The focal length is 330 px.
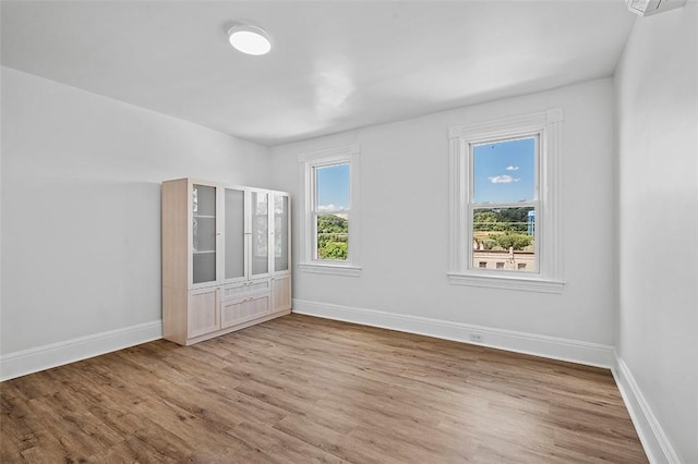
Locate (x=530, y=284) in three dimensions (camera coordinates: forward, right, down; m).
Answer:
(3.30, 1.81, 0.53)

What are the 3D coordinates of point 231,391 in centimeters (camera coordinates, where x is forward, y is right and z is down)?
(256, -91, 124)

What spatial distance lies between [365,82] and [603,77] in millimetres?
2131

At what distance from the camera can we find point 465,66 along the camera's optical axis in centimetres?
279

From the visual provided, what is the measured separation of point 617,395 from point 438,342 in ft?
5.12

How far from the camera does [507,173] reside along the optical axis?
3.54 meters

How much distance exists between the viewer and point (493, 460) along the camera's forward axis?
1.79 metres

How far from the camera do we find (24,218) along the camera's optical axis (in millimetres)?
2877

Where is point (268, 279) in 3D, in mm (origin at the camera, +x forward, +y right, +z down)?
(4578, -1108, 656)

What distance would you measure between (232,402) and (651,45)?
3.45m

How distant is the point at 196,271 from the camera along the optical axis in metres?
3.73

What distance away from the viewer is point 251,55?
2.59 meters

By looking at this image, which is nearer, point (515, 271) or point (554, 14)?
point (554, 14)

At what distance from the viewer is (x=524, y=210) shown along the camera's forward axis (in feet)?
11.3

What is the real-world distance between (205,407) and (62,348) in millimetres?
1823

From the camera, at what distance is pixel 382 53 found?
259 cm

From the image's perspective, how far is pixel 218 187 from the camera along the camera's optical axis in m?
3.90

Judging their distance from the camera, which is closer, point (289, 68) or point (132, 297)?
point (289, 68)

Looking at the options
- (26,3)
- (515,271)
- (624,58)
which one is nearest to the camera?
(26,3)

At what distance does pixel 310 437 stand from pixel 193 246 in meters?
2.52

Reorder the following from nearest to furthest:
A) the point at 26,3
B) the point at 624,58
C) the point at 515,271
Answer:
the point at 26,3, the point at 624,58, the point at 515,271

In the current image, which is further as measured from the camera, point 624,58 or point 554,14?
point 624,58

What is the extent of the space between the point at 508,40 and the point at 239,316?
3934 millimetres
